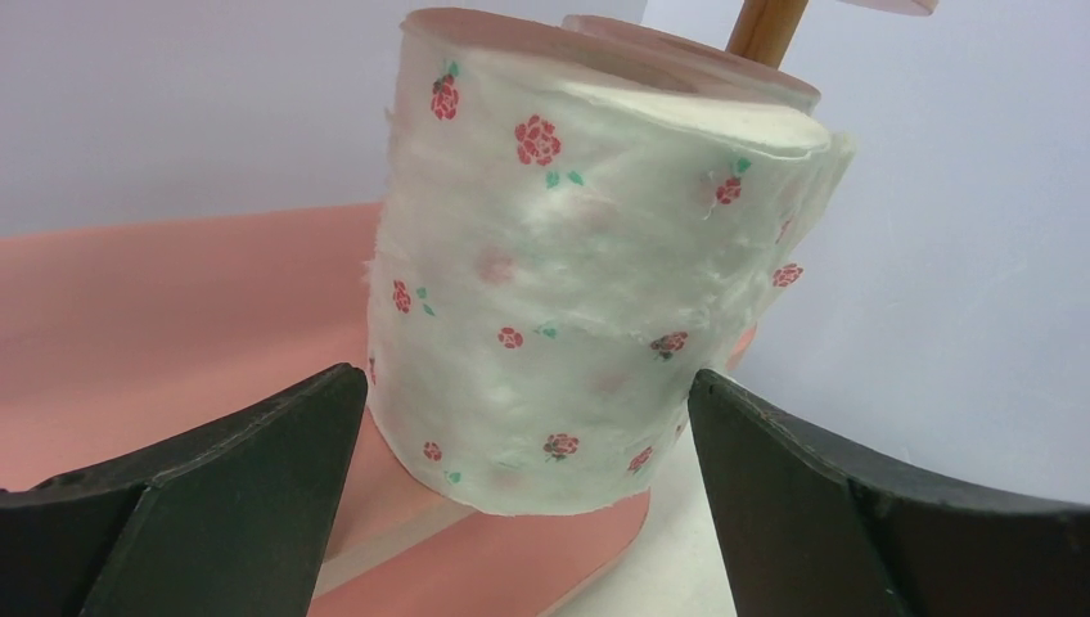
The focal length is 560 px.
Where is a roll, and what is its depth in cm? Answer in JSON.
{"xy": [595, 170], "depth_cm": 10.3}
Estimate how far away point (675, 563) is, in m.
0.390
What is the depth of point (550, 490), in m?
0.151
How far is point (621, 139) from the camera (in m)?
0.100
